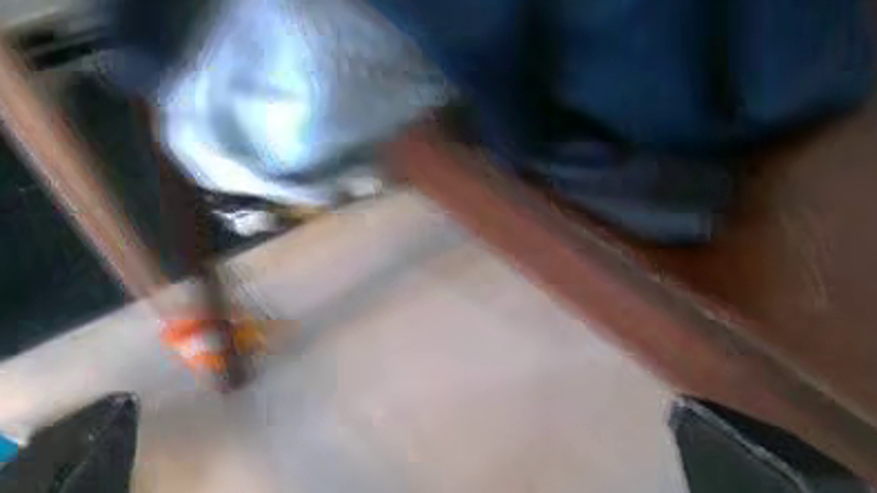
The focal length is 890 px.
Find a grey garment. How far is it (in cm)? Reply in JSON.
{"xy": [296, 81], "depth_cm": 32.1}
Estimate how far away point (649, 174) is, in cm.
33.1
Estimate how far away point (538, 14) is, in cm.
29.9
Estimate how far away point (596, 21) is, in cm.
29.8
